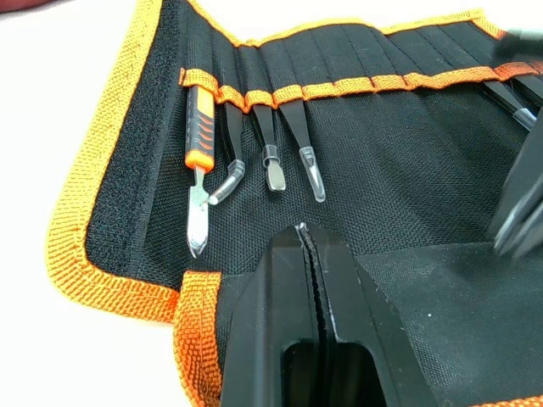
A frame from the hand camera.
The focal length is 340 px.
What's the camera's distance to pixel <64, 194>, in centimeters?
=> Approx. 9.7 cm
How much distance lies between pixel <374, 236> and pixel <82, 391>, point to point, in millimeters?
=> Approx. 91 mm
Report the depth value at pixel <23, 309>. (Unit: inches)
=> Approx. 3.9 in
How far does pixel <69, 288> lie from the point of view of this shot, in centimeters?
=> Approx. 9.1 cm
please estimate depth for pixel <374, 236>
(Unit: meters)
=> Approx. 0.105 m
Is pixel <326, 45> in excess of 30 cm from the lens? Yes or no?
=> No
